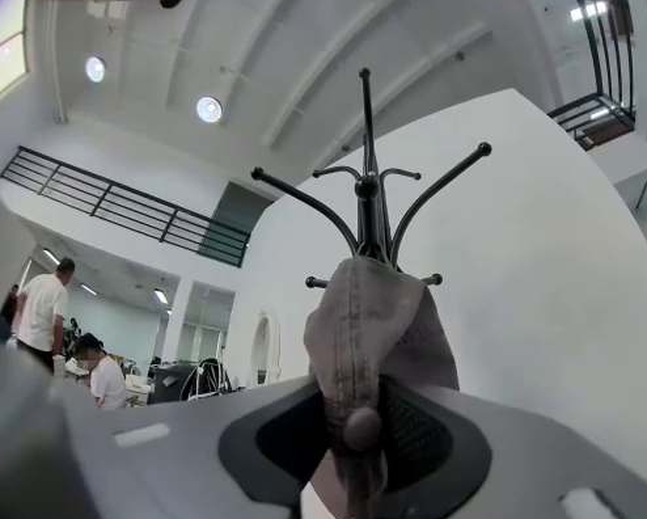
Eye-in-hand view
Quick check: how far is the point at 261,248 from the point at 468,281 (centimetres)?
Roughly 250.8cm.
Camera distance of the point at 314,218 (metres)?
Roughly 1.332m.
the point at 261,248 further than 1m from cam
Yes.
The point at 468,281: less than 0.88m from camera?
Yes.
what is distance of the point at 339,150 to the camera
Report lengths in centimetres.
Roughly 502.4cm.
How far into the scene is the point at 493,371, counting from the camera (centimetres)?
Roughly 24.8cm.
